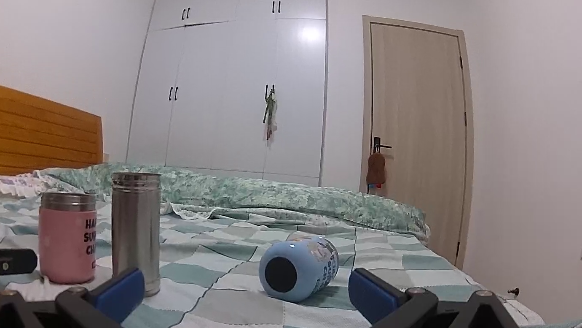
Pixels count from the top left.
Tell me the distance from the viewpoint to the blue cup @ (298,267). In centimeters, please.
From the viewpoint of this photo, the blue cup @ (298,267) is 36.8 cm away.
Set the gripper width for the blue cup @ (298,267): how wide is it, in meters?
The span of the blue cup @ (298,267) from edge to edge is 0.079 m.
